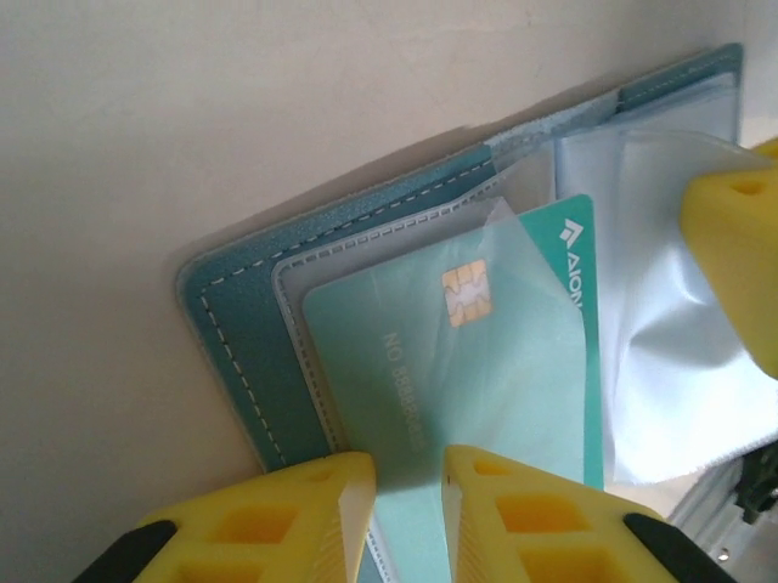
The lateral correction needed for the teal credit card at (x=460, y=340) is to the right.
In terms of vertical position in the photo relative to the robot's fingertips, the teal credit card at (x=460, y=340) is further up.
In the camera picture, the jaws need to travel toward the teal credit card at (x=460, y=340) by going up.
